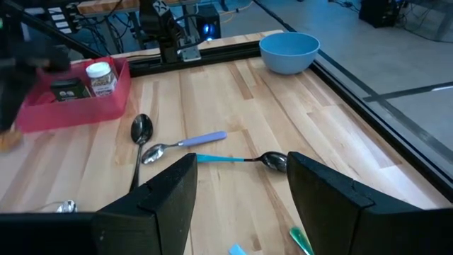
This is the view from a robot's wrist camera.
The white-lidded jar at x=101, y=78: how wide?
5.2 centimetres

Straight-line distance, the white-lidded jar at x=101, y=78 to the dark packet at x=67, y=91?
8.4 centimetres

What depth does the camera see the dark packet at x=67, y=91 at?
48.5 centimetres

